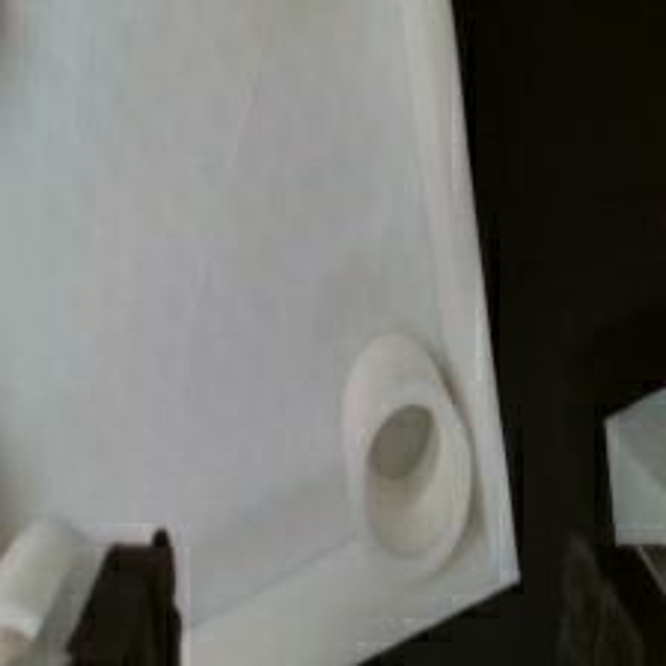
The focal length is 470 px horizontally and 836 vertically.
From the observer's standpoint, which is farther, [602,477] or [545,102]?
[602,477]

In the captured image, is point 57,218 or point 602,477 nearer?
point 57,218

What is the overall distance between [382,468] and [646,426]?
0.086m

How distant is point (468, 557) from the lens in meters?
0.129

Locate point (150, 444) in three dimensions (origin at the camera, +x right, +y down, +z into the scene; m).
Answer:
(-0.058, 0.020, 0.144)

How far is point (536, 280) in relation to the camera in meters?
0.151

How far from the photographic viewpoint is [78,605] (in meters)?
0.071

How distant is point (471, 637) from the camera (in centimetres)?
16.8

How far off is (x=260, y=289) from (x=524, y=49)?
8.8cm

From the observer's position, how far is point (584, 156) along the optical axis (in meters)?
0.146

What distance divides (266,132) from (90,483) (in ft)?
0.266

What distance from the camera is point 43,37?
0.126m

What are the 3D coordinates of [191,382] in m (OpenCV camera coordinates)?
(-0.044, 0.009, 0.143)

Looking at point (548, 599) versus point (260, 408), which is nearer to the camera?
point (260, 408)

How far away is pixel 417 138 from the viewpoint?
0.138m

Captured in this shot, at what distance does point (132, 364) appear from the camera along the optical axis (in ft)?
0.461

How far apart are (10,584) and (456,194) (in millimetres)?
135

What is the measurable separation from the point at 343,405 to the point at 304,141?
0.154ft

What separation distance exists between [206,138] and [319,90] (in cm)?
3.3

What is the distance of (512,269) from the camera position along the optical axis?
149 mm

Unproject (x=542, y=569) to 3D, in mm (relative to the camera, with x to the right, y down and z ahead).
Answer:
(72, 48, 167)
